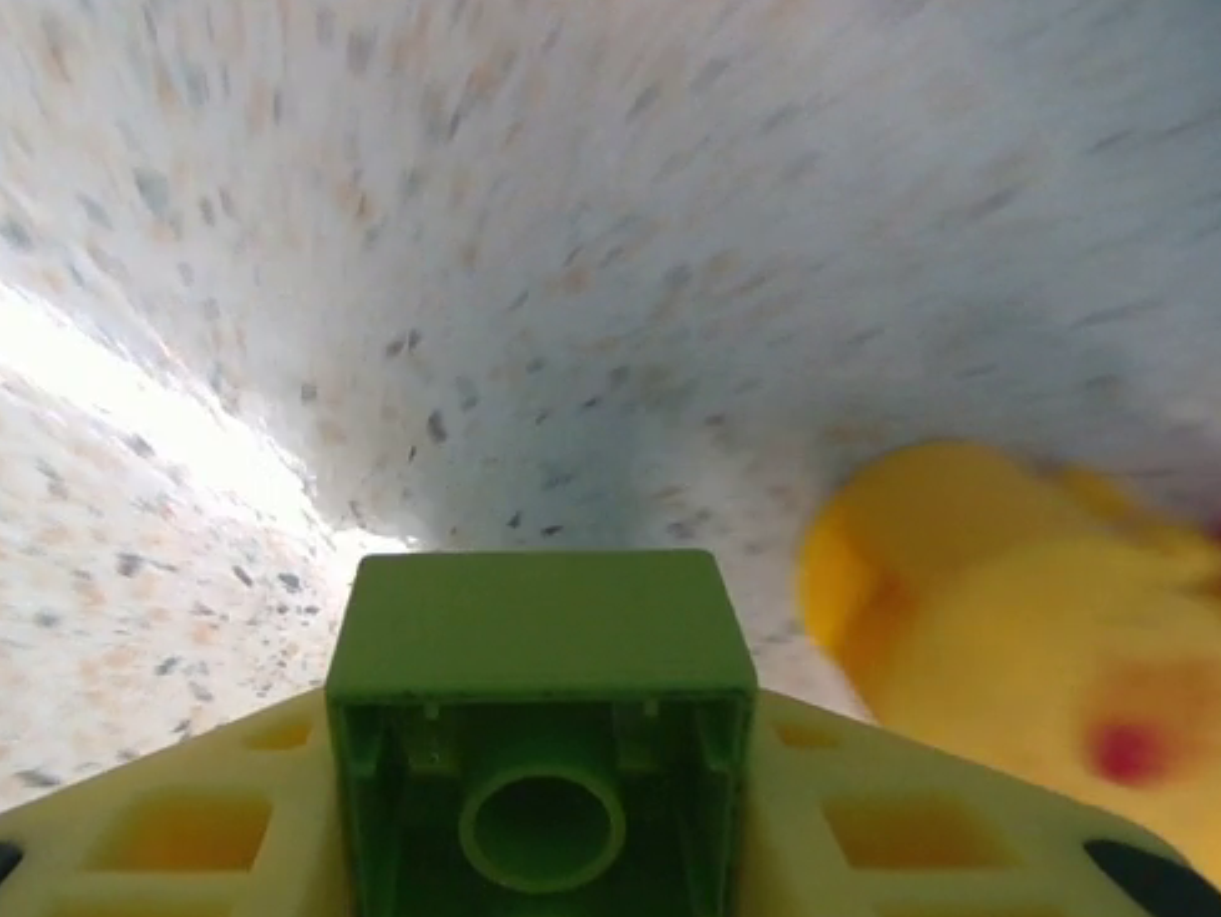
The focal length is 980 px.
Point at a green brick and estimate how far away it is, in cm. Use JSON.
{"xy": [539, 708], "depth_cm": 7.7}
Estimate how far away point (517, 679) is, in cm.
7.1
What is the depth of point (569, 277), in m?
0.122
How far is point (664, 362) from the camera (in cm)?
12.6
